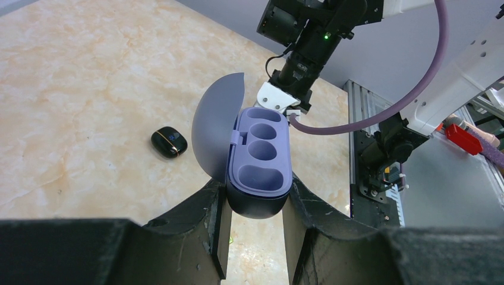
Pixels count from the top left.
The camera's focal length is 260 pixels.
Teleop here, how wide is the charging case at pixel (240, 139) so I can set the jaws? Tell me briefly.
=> Around 5.9 cm, I'd say.
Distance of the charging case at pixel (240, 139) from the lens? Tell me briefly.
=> I'd say 11.9 cm.
